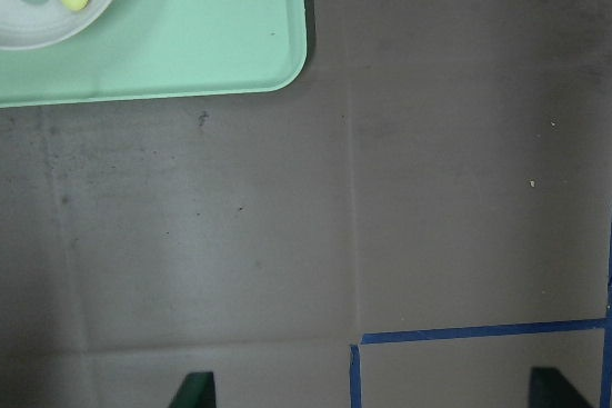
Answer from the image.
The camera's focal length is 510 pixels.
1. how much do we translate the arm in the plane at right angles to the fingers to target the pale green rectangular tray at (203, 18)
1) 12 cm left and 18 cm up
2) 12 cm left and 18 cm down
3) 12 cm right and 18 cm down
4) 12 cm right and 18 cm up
1
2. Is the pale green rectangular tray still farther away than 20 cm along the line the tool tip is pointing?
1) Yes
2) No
1
